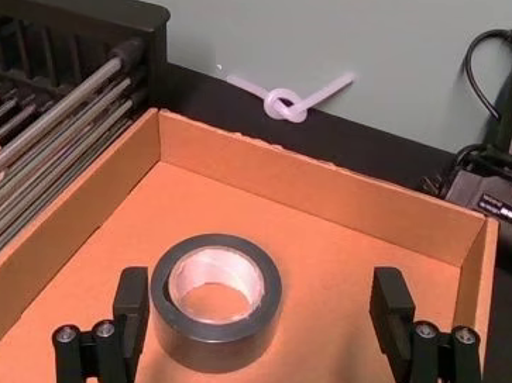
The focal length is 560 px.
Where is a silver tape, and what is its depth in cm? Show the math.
Position in the image: (212, 342)
Edge pixels: (216, 234), (216, 372)
Size in pixels = 372 - 234 = 138 px
Real size ≈ 6.3 cm
Depth = focal length · real size / size in pixels = 560 · 6.3 / 138 = 25.6 cm
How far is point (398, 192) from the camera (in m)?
0.293
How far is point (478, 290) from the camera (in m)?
0.237
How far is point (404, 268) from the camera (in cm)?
29.9
